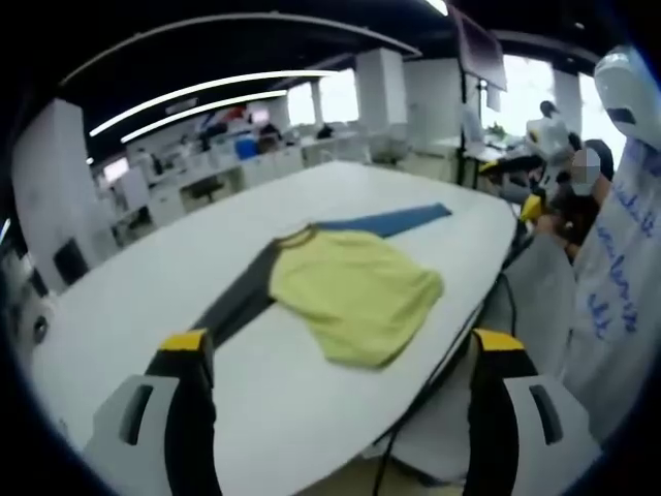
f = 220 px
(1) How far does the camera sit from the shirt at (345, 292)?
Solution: 0.420 meters
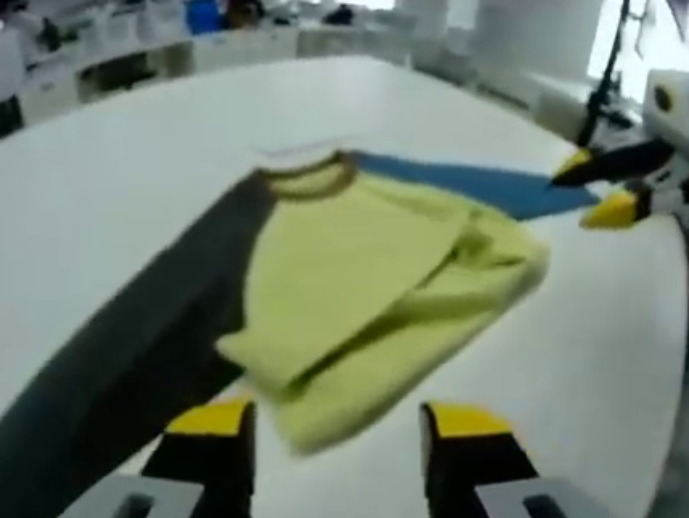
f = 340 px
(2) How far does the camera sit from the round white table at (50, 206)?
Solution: 0.313 meters
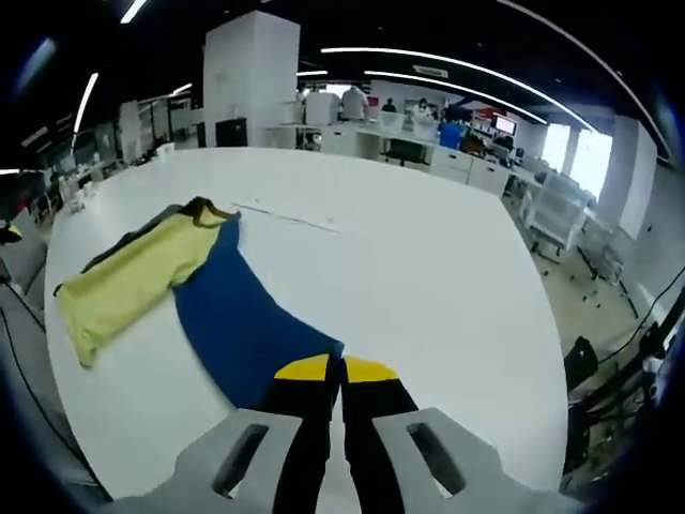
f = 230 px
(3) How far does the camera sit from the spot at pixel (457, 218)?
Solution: 0.508 meters
